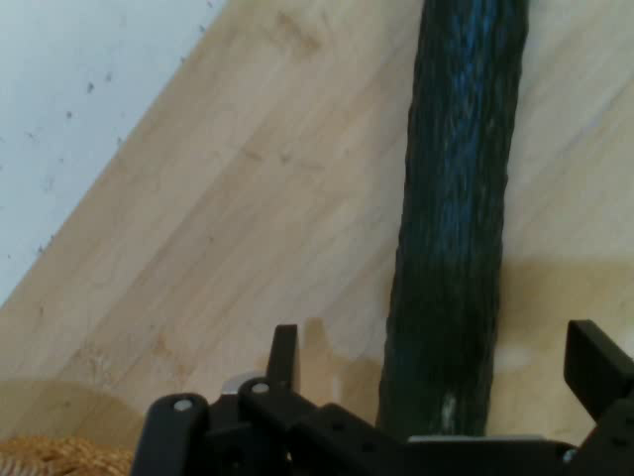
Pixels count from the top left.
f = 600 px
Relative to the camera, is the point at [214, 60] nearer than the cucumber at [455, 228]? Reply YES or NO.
NO
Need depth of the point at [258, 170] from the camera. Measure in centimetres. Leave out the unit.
25.0
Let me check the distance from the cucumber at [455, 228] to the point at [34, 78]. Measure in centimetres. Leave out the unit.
22.3
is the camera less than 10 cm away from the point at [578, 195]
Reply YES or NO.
NO
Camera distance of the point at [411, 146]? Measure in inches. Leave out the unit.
8.4
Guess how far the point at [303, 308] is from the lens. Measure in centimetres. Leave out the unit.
24.6
